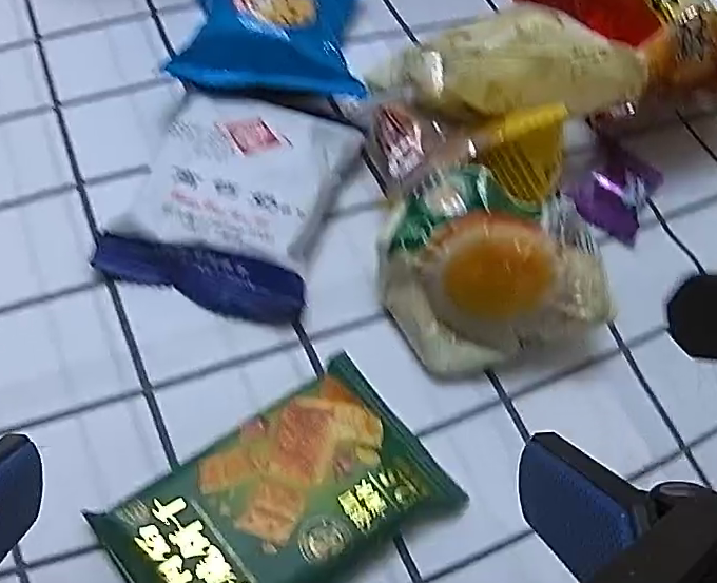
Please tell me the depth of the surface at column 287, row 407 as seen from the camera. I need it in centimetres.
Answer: 20.6
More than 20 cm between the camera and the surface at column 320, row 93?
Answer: Yes
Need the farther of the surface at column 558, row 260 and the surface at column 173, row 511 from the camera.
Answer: surface at column 558, row 260
